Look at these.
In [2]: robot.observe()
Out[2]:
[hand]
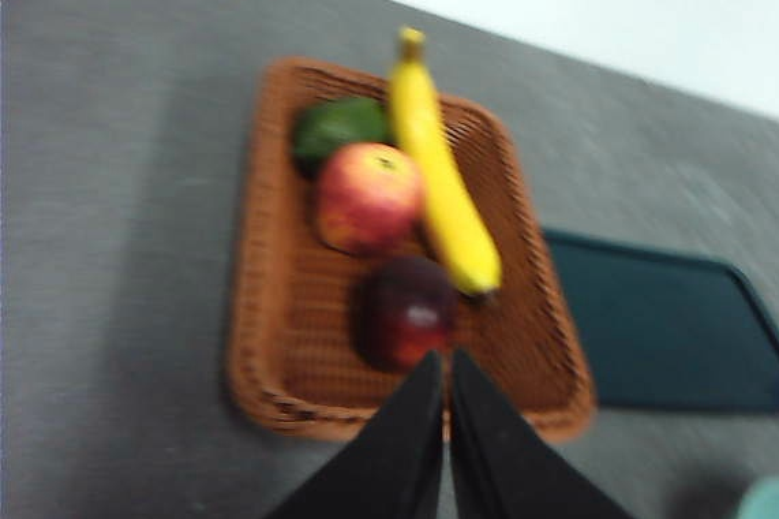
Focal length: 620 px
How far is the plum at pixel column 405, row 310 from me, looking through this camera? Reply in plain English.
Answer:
The image puts the plum at pixel column 405, row 310 at a depth of 33.2 cm.
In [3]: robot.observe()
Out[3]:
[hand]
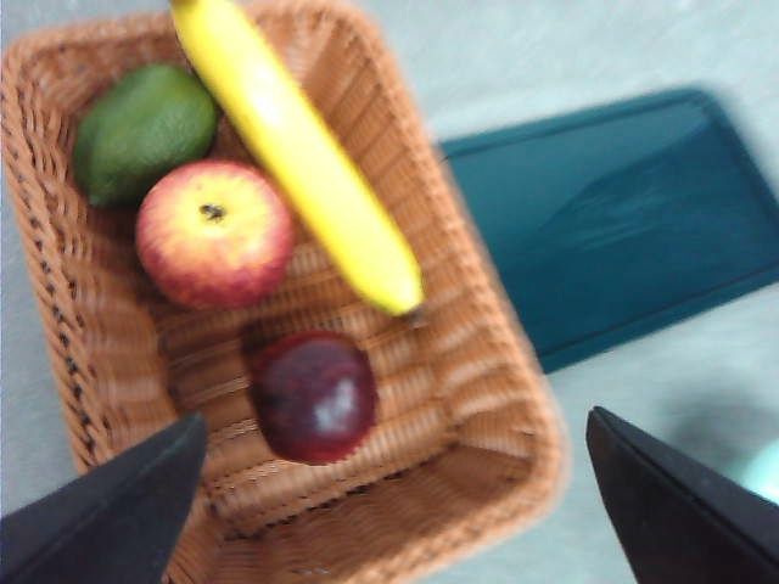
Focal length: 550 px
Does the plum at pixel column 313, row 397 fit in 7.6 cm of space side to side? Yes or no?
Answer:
Yes.
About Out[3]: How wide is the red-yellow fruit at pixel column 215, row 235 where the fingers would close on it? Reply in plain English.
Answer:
Width-wise, the red-yellow fruit at pixel column 215, row 235 comes in at 6.8 cm.
